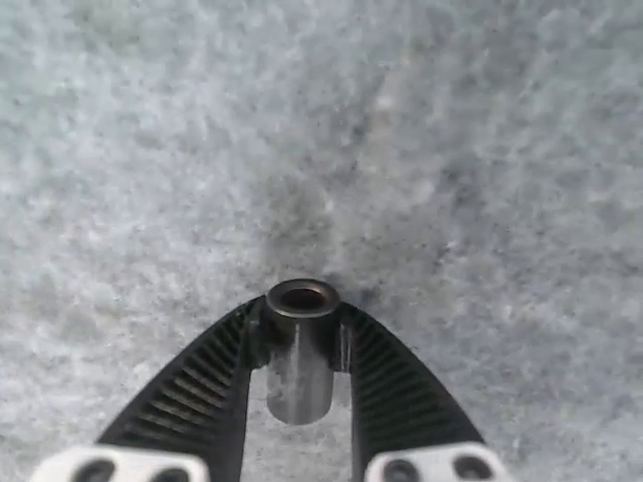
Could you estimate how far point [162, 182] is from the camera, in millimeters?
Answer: ~116 mm
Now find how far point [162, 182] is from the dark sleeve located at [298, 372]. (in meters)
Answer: ~0.059 m
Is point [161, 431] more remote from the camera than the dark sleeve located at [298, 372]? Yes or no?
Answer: no
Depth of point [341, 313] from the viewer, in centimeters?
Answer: ~11.6 cm
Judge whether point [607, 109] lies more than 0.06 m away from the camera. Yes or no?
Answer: yes
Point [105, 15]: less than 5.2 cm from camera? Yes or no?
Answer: no
